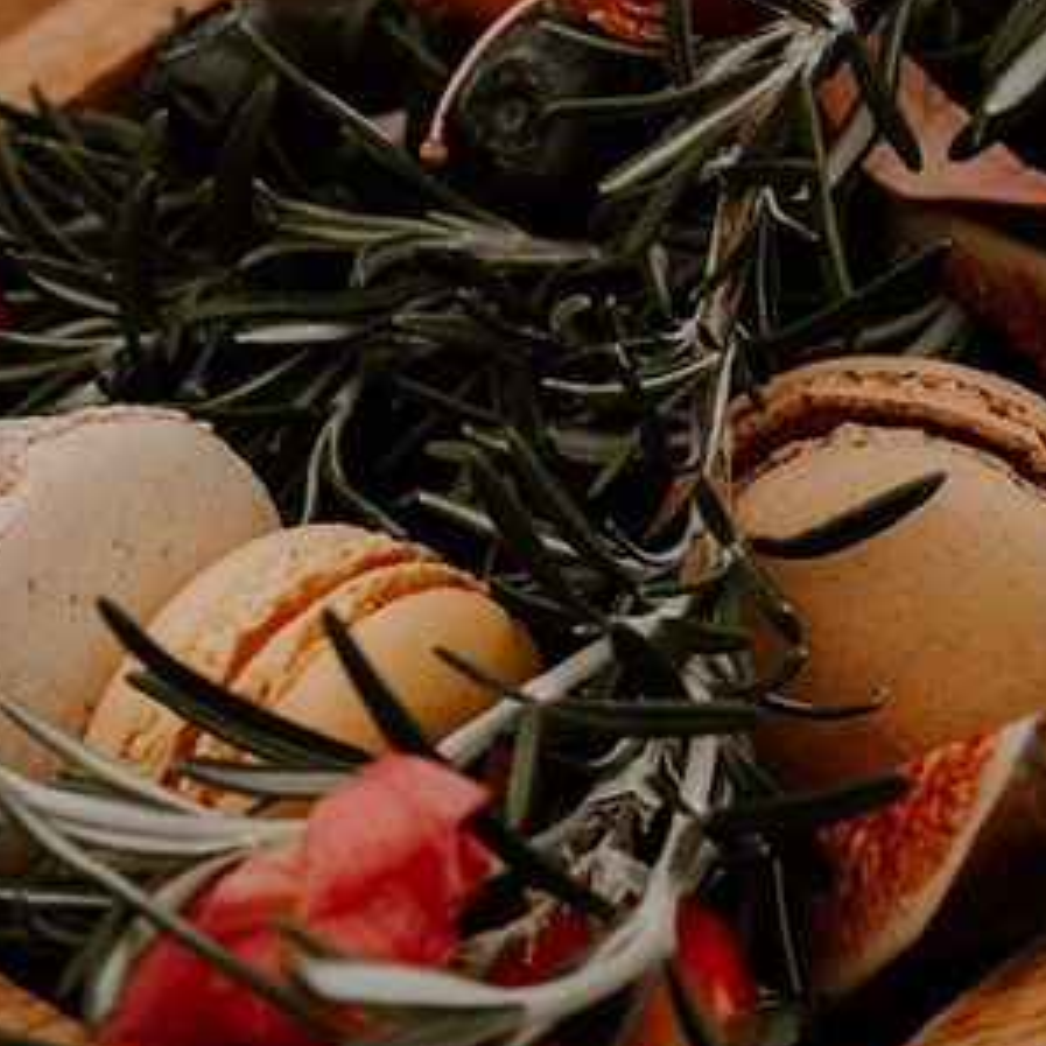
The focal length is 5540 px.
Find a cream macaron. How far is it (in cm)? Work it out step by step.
Location: (299, 652)
Edge pixels: (96, 708), (502, 606)
Span in the image = √((502 − 96)² + (708 − 606)²) = 419 px
Actual span ≈ 3.6 cm
Distance = focal length × actual span ÷ span in the image = 5540 × 3.6 ÷ 419 = 47.6 cm
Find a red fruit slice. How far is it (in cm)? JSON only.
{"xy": [960, 855], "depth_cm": 46.3}
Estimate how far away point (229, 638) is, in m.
0.477
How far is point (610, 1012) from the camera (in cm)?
45.8
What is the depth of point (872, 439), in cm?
49.7
